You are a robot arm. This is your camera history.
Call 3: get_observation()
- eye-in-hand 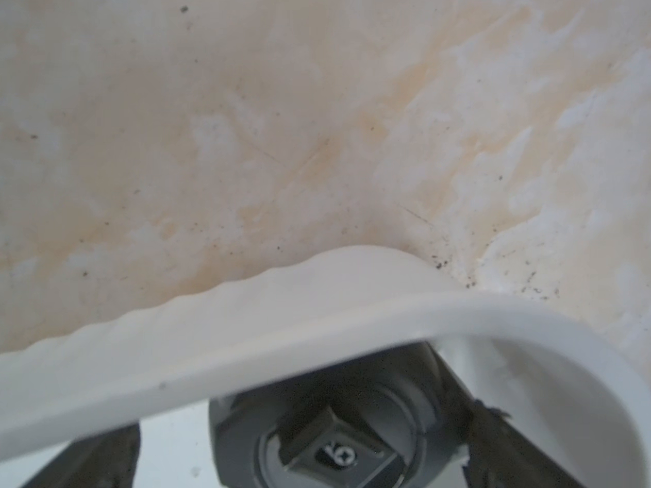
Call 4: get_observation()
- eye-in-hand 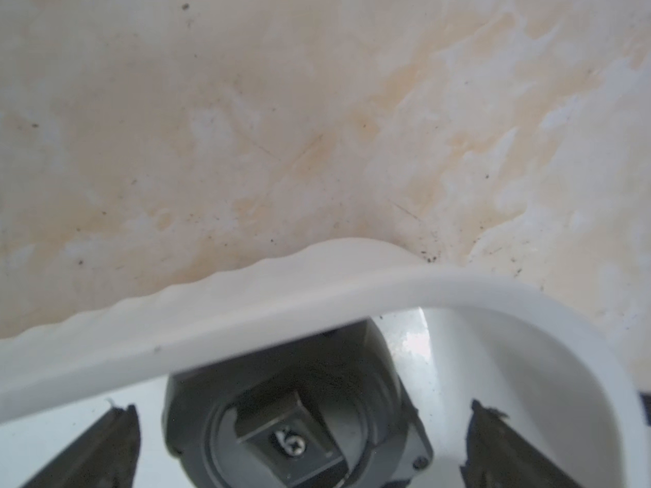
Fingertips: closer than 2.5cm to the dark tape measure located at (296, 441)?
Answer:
Yep
